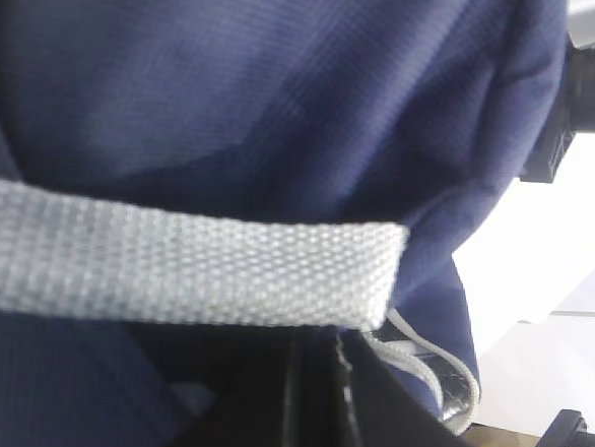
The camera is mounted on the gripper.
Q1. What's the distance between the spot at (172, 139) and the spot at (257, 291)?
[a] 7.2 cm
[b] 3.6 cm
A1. b

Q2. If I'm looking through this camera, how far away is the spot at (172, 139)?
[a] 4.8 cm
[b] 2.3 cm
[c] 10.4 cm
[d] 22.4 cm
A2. c

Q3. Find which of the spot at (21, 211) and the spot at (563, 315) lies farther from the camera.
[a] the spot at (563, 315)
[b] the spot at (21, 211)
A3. a

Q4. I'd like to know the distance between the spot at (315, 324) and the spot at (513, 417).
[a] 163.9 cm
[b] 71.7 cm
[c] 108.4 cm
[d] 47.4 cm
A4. a

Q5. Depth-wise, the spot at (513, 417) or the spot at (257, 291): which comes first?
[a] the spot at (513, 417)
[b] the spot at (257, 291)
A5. b

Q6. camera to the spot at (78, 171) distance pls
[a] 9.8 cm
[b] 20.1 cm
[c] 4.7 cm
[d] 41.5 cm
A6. a

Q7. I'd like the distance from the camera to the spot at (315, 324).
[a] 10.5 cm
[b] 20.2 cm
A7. a

